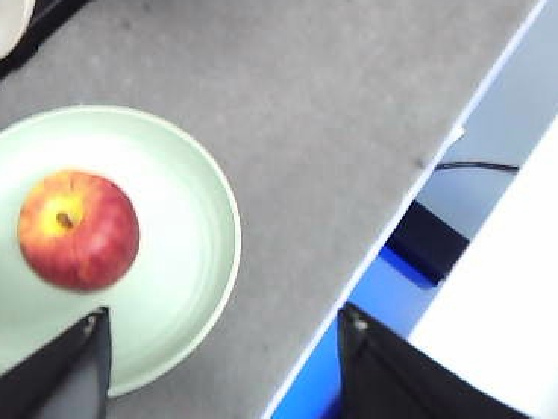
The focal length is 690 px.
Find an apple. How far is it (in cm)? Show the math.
Pixel: (78, 219)
Edges: (18, 216), (138, 245)
Apparent size = √((138 - 18)² + (245 - 216)²) = 123 px
Real size ≈ 7.1 cm
Distance from the camera = focal length · real size / apparent size = 690 · 7.1 / 123 = 39.8 cm
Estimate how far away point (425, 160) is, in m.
0.490
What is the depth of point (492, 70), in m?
0.528
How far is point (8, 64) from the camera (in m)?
0.517
